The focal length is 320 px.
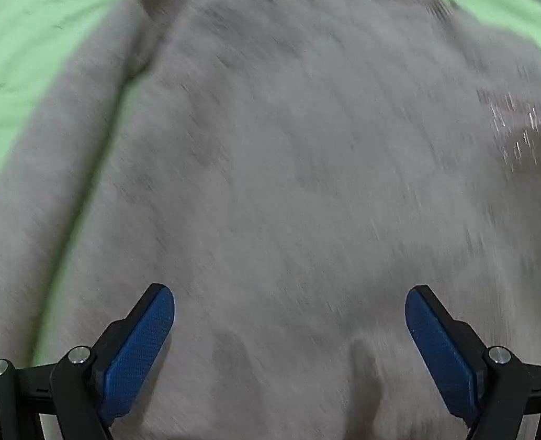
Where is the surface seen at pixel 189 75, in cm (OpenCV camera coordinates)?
(-5.8, -10.1, 20.5)

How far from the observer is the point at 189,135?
19.5 cm

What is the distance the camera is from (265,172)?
0.19 m

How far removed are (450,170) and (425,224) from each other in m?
0.05

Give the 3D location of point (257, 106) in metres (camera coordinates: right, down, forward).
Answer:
(-0.010, -0.076, 0.207)

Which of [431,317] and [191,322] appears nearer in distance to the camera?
[431,317]

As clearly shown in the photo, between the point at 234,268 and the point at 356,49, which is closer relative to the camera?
the point at 234,268

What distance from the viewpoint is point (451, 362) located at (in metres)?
0.07

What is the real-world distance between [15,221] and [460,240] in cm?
27.6

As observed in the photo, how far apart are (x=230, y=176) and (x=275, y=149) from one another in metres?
0.03

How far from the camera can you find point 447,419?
122mm

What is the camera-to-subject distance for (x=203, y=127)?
0.650 ft

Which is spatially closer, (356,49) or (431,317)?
(431,317)

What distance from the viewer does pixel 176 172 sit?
0.18 meters

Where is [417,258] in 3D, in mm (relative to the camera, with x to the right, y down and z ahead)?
(84, 23, 172)

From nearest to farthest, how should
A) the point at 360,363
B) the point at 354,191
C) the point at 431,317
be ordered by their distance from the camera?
1. the point at 431,317
2. the point at 360,363
3. the point at 354,191

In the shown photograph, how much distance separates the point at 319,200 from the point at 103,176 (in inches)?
5.24

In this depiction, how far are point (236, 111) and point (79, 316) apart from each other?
158 mm

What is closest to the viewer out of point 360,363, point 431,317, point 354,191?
point 431,317

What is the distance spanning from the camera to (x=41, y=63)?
0.724 ft

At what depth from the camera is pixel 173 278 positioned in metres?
0.16

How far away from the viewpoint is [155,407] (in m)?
0.12

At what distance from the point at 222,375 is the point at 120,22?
0.824 ft
